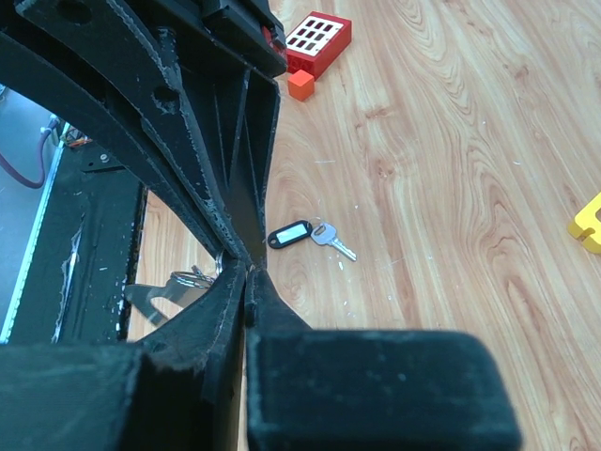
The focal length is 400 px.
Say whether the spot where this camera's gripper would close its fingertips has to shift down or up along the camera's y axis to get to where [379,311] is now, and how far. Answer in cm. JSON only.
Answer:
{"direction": "down", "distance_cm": 6.0}

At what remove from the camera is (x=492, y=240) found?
400 millimetres

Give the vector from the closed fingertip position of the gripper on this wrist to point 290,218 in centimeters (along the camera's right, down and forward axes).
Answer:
(0.8, -2.5, 28.4)

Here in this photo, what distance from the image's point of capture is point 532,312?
1.186 feet

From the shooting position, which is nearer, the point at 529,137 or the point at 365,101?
the point at 529,137

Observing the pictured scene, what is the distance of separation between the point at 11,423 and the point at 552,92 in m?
0.586

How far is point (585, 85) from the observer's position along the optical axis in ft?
1.621

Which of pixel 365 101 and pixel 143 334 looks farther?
pixel 365 101

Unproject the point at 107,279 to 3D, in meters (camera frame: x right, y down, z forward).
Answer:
(-0.205, 0.057, 0.410)

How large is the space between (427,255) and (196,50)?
0.319 m

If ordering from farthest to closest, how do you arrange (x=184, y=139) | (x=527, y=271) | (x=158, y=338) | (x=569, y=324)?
(x=527, y=271), (x=569, y=324), (x=184, y=139), (x=158, y=338)

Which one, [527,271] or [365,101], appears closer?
[527,271]

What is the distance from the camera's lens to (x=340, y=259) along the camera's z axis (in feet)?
1.318

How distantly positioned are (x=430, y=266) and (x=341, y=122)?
20.9 centimetres

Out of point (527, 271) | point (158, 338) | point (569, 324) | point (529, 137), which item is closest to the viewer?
point (158, 338)

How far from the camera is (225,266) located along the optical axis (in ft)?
0.517

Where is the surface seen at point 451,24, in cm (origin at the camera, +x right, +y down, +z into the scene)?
(20.9, -28.0, 57.8)

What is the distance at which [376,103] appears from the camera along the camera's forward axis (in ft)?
1.674

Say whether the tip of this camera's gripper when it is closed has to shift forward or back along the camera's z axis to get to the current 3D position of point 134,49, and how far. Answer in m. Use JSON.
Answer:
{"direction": "back", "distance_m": 0.045}

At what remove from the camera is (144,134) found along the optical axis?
0.130m

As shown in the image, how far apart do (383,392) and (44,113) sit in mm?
681

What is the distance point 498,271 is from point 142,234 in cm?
36.3

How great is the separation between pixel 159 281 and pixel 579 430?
37.3 centimetres

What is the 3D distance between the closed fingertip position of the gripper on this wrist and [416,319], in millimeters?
257

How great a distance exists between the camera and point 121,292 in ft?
1.317

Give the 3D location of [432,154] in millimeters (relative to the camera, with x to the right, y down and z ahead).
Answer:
(145, -79, 460)

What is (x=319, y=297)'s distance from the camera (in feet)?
1.257
